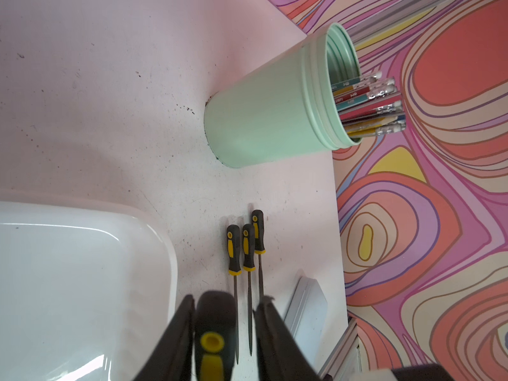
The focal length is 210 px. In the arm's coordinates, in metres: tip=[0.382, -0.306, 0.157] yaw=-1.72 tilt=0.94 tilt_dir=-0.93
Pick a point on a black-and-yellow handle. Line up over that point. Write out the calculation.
Black-and-yellow handle: pixel (212, 322)
Where the gripper would land: (119, 264)
Gap right in the picture: about -0.020 m, ignoring height (the point only appears right of the landing spot because of the viewpoint)
Gap up in the picture: about 0.004 m
Picture right, in the arm's axes = (cos(yaw), sin(yaw)) = (cos(-1.72), sin(-1.72)) = (-0.149, -0.989)
Picture up, in the arm's axes = (-sin(yaw), cos(yaw)) = (0.989, -0.149)
Move = gap right * picture right + gap up * picture up = -0.020 * (-0.149, -0.989) + 0.004 * (0.989, -0.149) = (0.007, 0.019) m
Target = tip + move = (0.382, -0.306) + (0.007, 0.019) = (0.389, -0.287) m
Distance to move = sqrt(0.007^2 + 0.019^2) = 0.02025 m
Lined up before moving (within 0.02 m)? 0.02025 >= 0.02, so no
